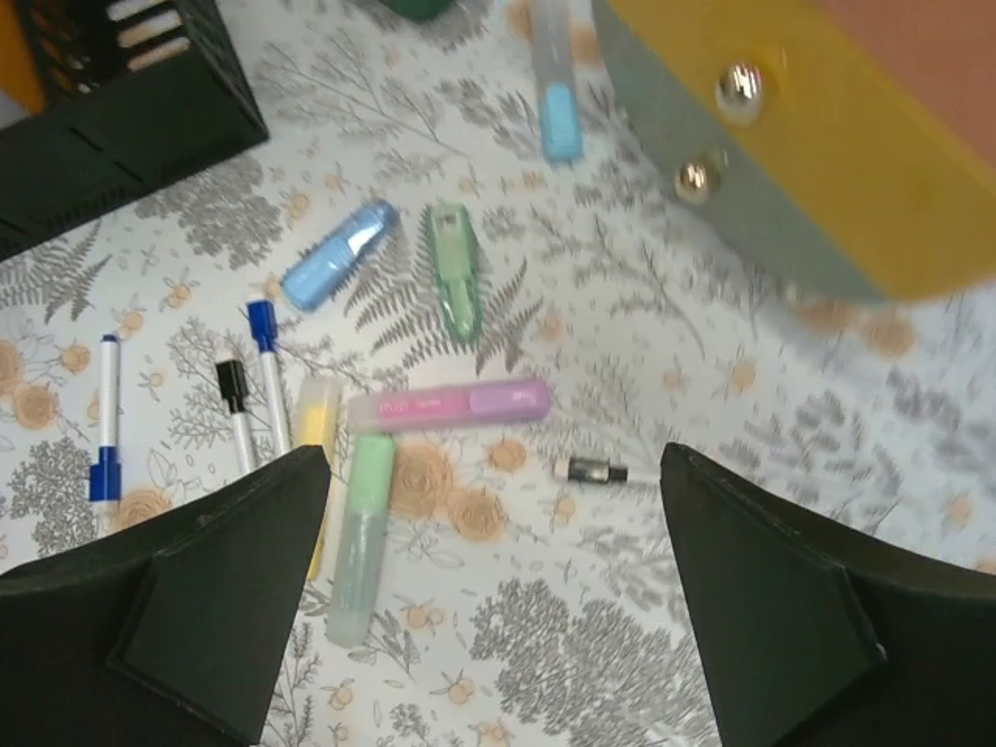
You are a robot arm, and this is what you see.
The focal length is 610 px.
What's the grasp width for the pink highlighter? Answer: 25mm.
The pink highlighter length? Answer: 120mm.
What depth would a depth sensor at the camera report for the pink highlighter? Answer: 354mm.
